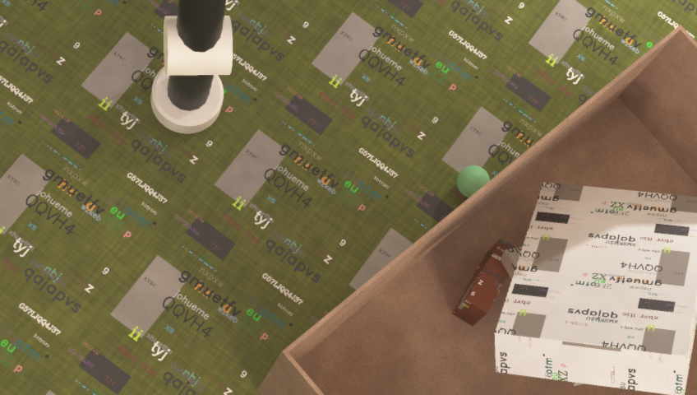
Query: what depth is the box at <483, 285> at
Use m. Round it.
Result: About 1.8 m.
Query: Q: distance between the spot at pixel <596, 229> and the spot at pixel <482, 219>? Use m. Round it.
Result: About 0.2 m.
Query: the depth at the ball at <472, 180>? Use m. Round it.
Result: About 1.9 m.
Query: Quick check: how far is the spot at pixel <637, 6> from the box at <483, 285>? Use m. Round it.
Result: About 0.5 m.
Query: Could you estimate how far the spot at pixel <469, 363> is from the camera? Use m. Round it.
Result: About 1.9 m.
